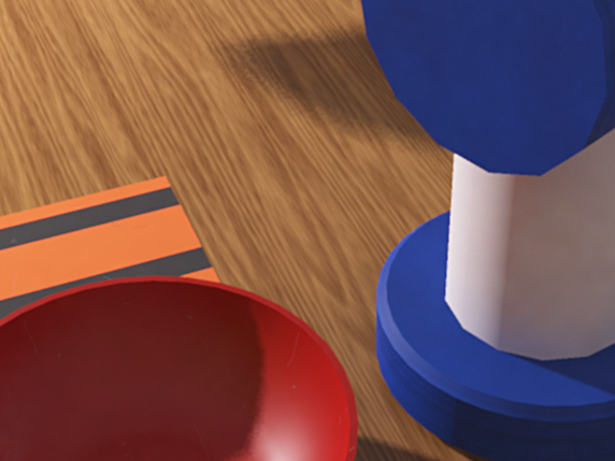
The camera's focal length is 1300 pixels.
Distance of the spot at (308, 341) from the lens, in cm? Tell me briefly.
The spot at (308, 341) lies at roughly 50.3 centimetres from the camera.
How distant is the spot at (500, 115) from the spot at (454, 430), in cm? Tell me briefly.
The distance of the spot at (454, 430) from the spot at (500, 115) is about 14.3 centimetres.
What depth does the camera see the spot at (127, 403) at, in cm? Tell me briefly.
In camera coordinates, the spot at (127, 403) has a depth of 52.8 centimetres.
